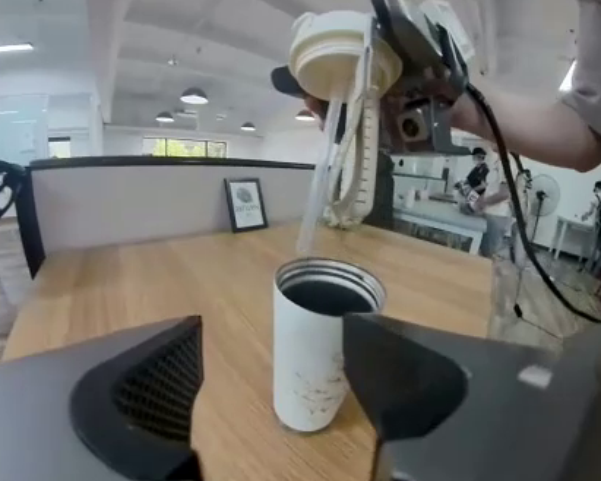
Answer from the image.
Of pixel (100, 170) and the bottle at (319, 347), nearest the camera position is the bottle at (319, 347).
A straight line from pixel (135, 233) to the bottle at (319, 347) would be 69.2 cm long.
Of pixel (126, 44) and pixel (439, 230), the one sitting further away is pixel (126, 44).
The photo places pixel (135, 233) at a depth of 58.5 cm.
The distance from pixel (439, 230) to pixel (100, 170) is 191.2 cm.
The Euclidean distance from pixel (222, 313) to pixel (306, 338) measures 26.7 cm.
